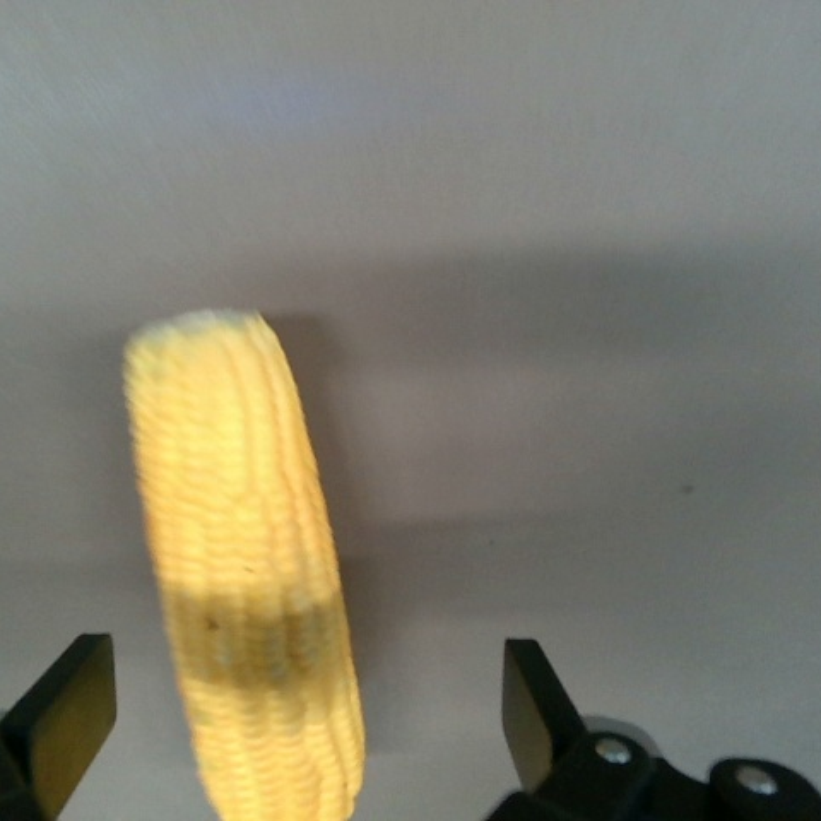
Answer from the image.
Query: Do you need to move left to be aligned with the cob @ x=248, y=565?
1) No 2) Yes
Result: 2
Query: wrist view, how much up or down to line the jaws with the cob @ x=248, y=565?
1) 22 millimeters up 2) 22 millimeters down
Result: 1
